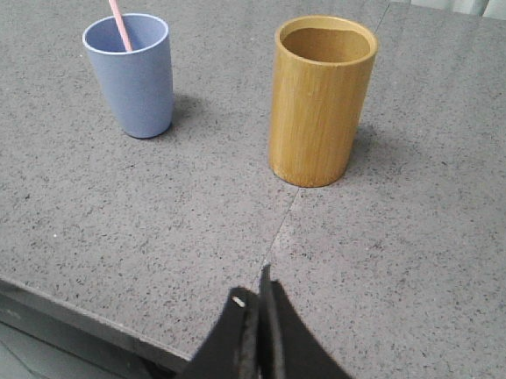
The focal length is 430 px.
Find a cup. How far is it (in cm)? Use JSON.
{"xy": [133, 74], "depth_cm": 39.6}
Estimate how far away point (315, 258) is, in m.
0.363
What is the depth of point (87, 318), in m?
0.331
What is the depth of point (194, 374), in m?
0.074
